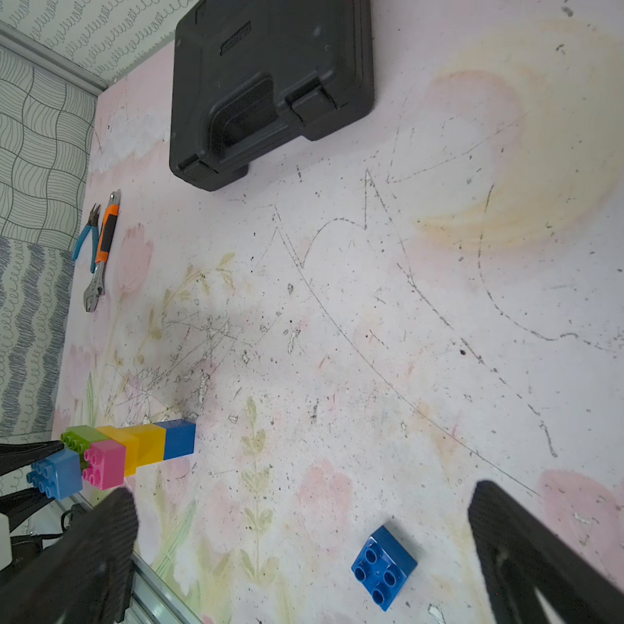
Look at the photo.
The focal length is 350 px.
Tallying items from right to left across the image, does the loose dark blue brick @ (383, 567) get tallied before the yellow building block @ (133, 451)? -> Yes
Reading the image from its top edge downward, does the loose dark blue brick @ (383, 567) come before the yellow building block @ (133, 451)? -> No
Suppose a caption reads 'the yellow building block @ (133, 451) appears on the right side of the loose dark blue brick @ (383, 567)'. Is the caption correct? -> No
